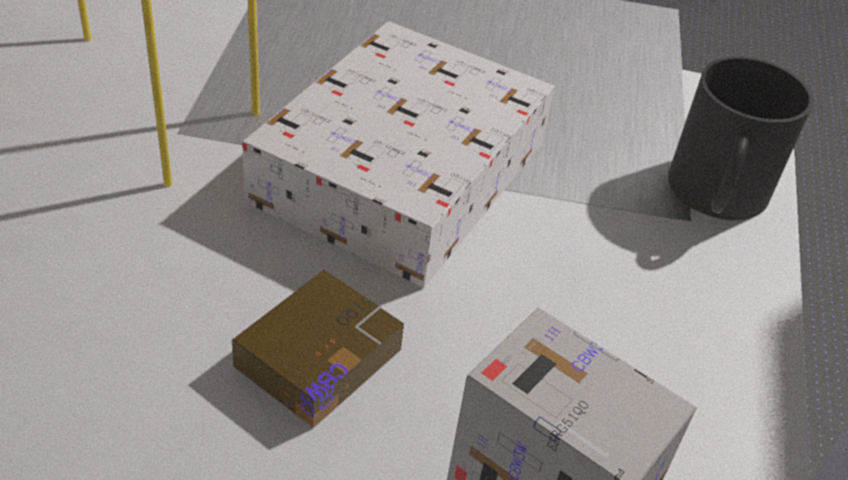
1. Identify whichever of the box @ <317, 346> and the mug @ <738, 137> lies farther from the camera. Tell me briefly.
The mug.
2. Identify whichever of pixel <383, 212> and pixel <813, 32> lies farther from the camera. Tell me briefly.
Pixel <813, 32>.
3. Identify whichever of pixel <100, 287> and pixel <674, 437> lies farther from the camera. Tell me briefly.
Pixel <100, 287>.
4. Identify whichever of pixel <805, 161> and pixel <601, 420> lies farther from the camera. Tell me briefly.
Pixel <805, 161>.
